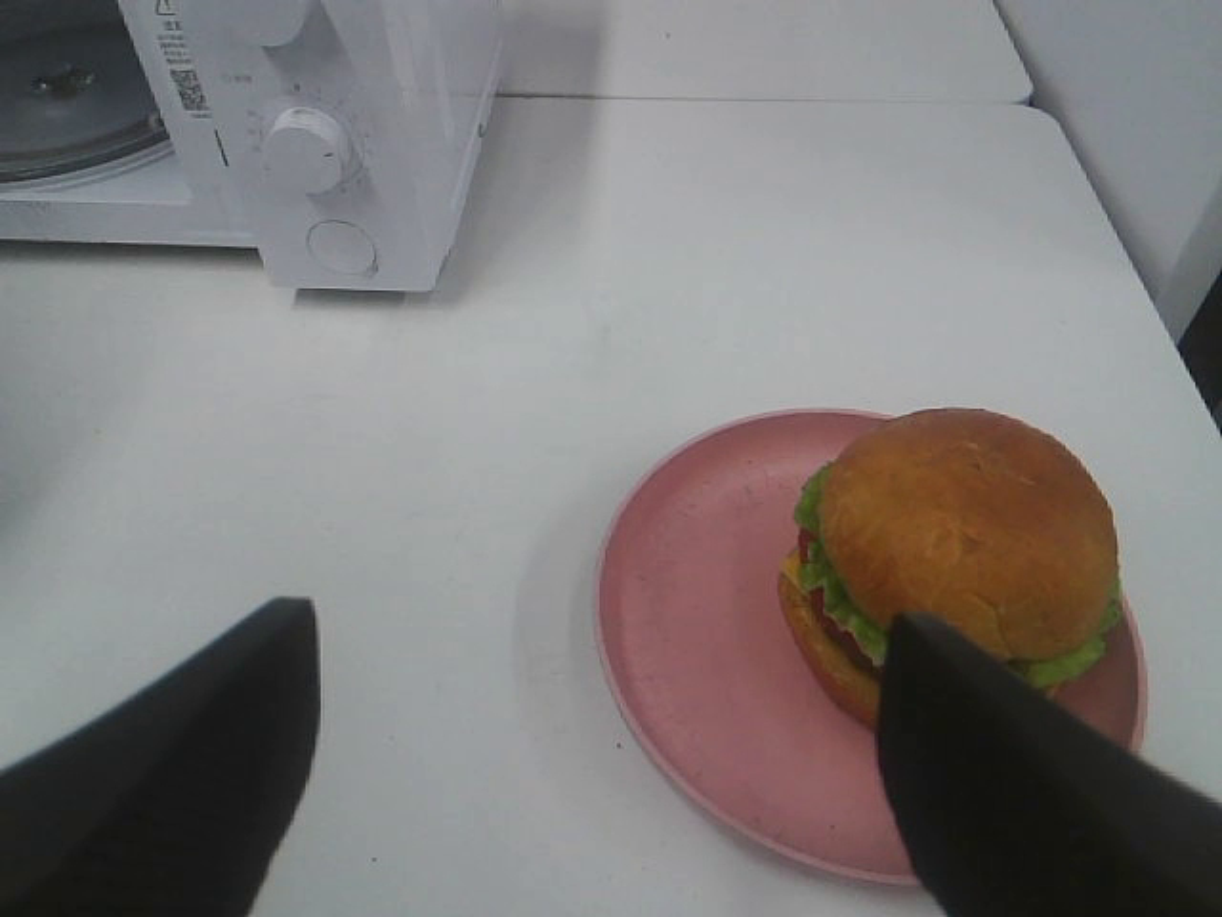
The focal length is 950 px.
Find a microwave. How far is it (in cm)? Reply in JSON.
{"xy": [308, 132], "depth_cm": 43.6}
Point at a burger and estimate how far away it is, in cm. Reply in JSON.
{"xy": [957, 514], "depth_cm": 29.8}
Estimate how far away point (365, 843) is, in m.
0.351
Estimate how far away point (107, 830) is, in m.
0.074
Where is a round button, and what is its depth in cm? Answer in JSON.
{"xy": [340, 247], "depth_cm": 49.4}
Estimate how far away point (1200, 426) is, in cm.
45.4
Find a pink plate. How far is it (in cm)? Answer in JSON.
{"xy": [718, 696], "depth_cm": 35.8}
